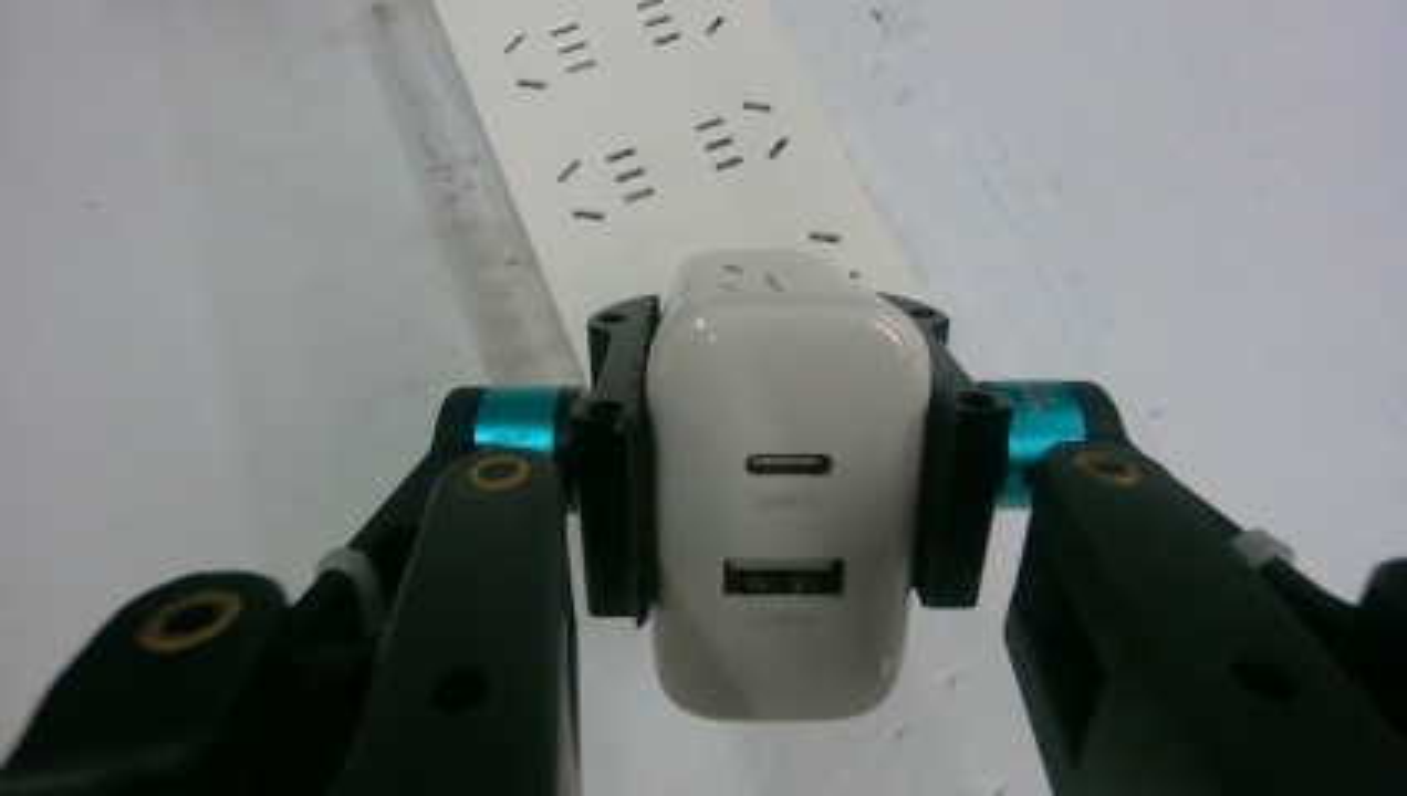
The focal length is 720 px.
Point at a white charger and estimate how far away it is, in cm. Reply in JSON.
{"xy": [788, 383], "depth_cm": 8.3}
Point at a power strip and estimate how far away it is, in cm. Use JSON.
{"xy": [671, 154], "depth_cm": 19.0}
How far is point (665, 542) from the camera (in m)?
0.09
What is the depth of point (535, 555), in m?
0.06
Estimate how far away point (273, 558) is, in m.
0.19
